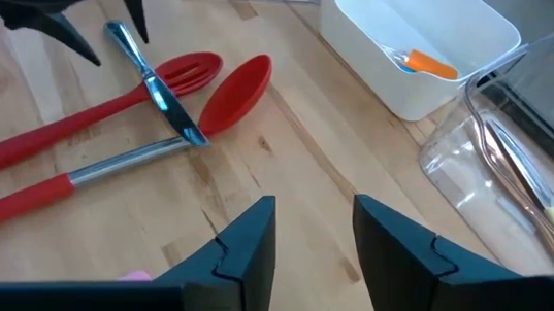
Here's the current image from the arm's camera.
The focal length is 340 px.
What depth would a depth sensor at the camera report for the red spoon @ (x=234, y=96) (m)? Just the number.
Answer: 0.322
For the log: distance between the spot at pixel (x=452, y=202) and the red spoon @ (x=234, y=96) (m)? Just the number.
Answer: 0.240
Estimate the true distance between the spot at pixel (x=490, y=234) and the spot at pixel (x=477, y=244). Give it in m. Just the number.
Answer: 0.020
Do you think the spot at pixel (x=366, y=236) or the spot at pixel (x=285, y=192) is closer to the camera?
Answer: spot at pixel (x=366, y=236)
Nearer to camera: the spot at pixel (x=452, y=202), or the spot at pixel (x=441, y=248)?
Answer: spot at pixel (x=441, y=248)
Work out how far the spot at pixel (x=324, y=63) is from the camera's viewpoint. Give it in m. Just the number.
Answer: 0.399
Does the spot at pixel (x=490, y=234) lie beyond 0.7 m of the camera?
Answer: no
Please compute the straight-line distance between the spot at pixel (x=366, y=236) and the spot at pixel (x=441, y=248). Give it in m. Just the number.
Answer: 0.026
